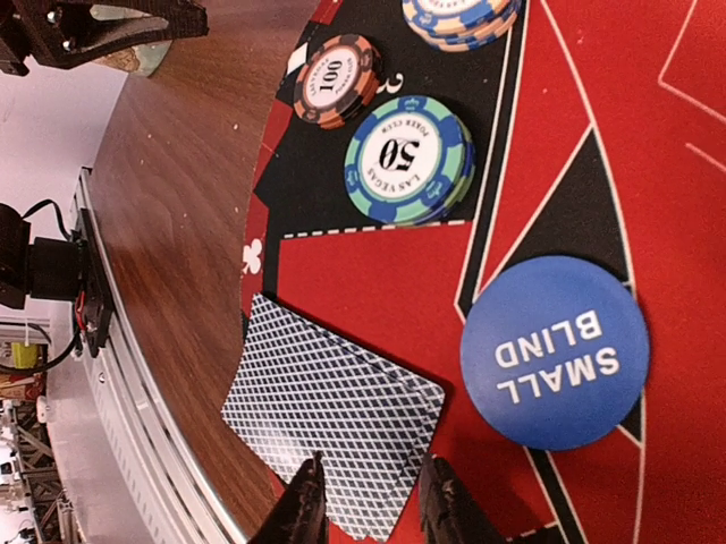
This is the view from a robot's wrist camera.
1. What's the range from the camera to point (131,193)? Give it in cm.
27.9
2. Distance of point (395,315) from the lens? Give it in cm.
11.6
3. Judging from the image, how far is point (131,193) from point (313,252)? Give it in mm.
236
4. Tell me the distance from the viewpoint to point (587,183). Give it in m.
0.086
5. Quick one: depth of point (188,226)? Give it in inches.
8.0
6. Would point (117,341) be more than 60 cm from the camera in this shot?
No
